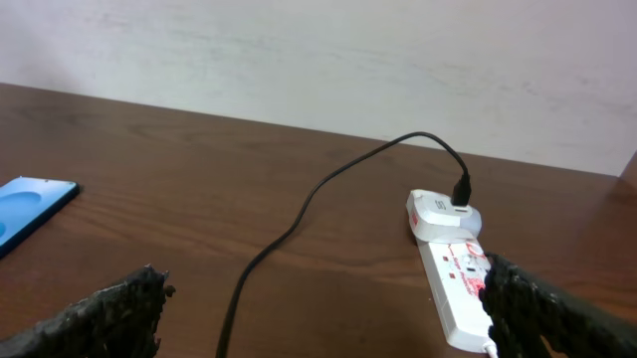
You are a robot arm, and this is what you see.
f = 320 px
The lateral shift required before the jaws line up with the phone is 30.8 centimeters left.
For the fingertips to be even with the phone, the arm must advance 23.4 centimeters.
